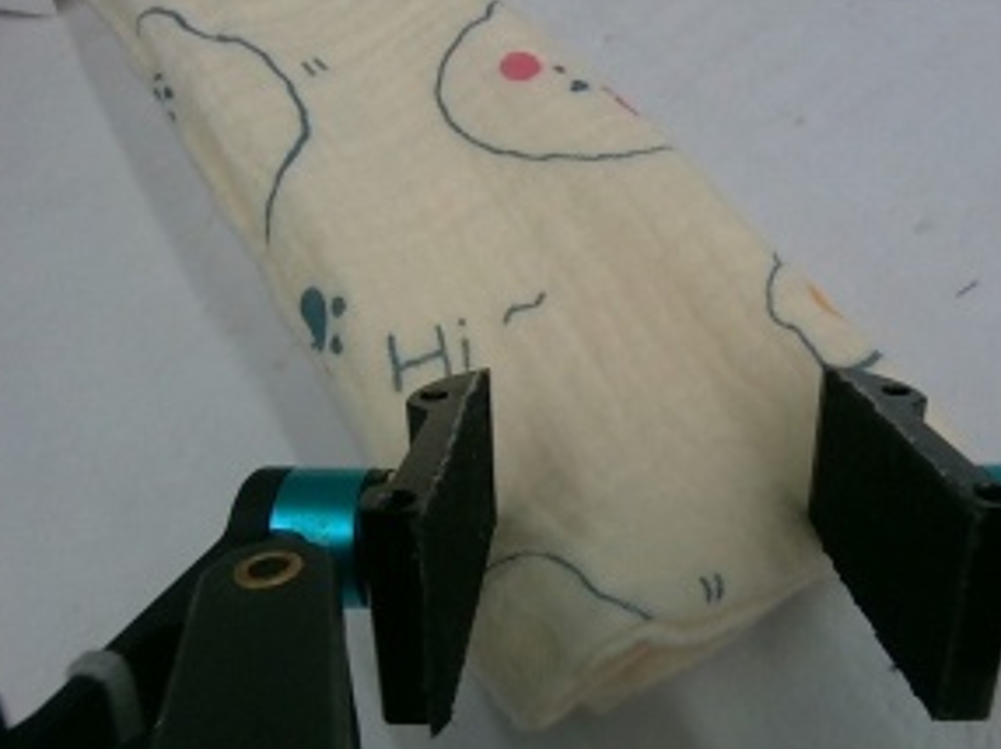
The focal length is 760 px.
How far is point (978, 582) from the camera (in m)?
0.065
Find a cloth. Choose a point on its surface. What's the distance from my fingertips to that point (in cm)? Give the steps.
Where the fingertips would meet: pixel (636, 446), depth ≈ 11.2 cm
Cloth: pixel (488, 229), depth ≈ 12.9 cm
Forward = object depth - fingertip depth = 12.9 - 11.2 = 1.7 cm
Right of the fingertips ≈ -2.4 cm
Down from the fingertips ≈ -3.6 cm
Straight-line distance = √(forward² + right² + down²) = √(1.7² + (-2.4)² + (-3.6)²) = 4.6 cm
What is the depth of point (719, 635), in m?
0.093
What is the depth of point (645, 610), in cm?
8.9
